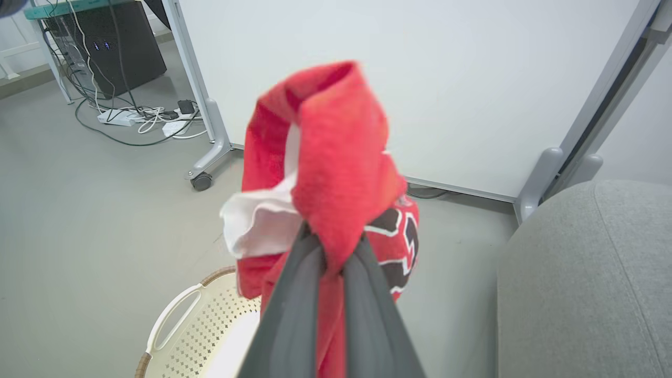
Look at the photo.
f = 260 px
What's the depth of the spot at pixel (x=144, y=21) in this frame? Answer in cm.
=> About 158.8 centimetres
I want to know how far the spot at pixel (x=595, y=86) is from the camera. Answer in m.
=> About 0.464 metres
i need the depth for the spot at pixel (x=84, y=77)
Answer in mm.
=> About 1329 millimetres
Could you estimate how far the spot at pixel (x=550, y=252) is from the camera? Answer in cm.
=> About 32.0 centimetres
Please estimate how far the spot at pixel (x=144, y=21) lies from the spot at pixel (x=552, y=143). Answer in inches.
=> About 86.9 inches
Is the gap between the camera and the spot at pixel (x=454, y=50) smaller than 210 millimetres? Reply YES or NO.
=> NO
